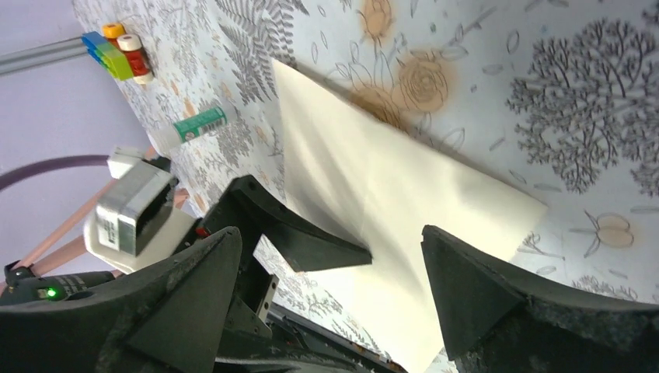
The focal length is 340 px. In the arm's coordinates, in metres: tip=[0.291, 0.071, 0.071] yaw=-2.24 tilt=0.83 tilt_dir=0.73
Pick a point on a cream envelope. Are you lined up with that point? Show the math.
Cream envelope: at (374, 186)
Where the gripper would land if lowered straight down: (422, 165)
Gap right in the image ~ -0.032 m
Gap up in the image ~ -0.037 m
Image right, in the arm's axes = (cos(yaw), sin(yaw)) = (cos(-2.24), sin(-2.24)) = (-0.620, -0.784)
Image up, in the arm's axes = (-sin(yaw), cos(yaw)) = (0.784, -0.620)
Move = gap right * image right + gap up * image up = -0.032 * (-0.620, -0.784) + (-0.037) * (0.784, -0.620) = (-0.009, 0.048) m
Goal = tip + move = (0.291, 0.071) + (-0.009, 0.048) = (0.282, 0.119) m
Distance to move = sqrt((-0.009)**2 + 0.048**2) = 0.049 m
Lined up (within 0.02 m)? 0.049 >= 0.02, so no
